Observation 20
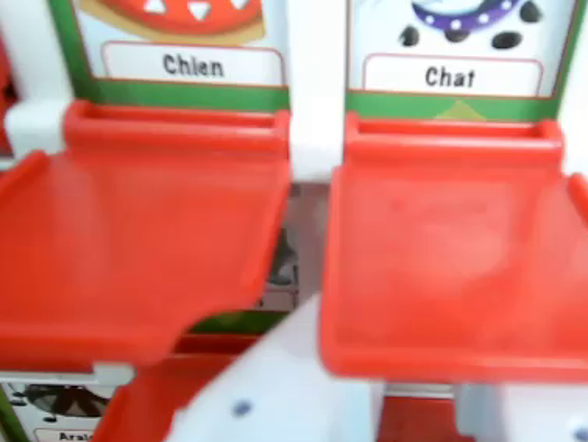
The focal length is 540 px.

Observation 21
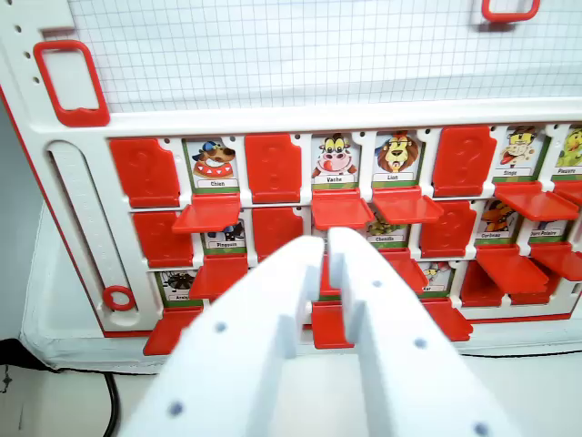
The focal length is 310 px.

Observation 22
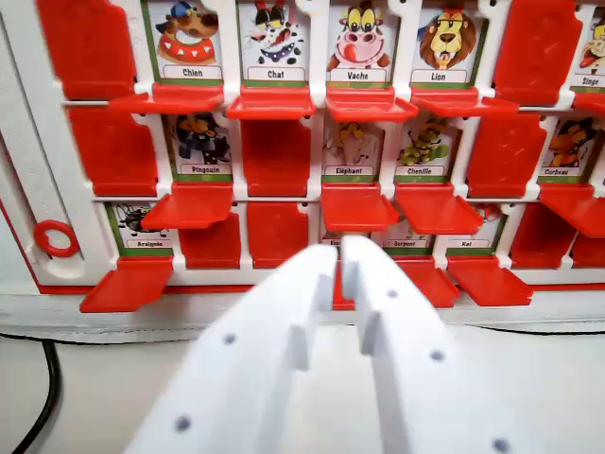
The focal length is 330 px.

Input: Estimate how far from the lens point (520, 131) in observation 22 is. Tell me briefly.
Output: The depth is 132 mm.
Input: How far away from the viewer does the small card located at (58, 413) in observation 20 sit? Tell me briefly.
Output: Close to 108 mm.
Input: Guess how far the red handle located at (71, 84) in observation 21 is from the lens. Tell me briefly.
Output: It's roughly 138 mm from the lens.
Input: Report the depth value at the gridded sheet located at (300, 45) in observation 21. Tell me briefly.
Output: I'd estimate 135 mm.
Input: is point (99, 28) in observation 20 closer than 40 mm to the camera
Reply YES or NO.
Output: NO.
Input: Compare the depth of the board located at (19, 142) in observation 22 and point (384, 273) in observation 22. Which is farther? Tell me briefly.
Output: The board located at (19, 142) in observation 22 lies farther out.
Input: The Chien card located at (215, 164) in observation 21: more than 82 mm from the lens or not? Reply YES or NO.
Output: YES.
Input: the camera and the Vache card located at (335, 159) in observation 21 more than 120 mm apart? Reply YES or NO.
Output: YES.
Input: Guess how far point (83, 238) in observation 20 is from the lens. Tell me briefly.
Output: The depth is 50 mm.
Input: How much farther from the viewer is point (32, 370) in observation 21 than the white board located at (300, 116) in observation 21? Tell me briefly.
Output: Estimated 71 mm.
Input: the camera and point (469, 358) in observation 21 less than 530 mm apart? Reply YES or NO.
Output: YES.
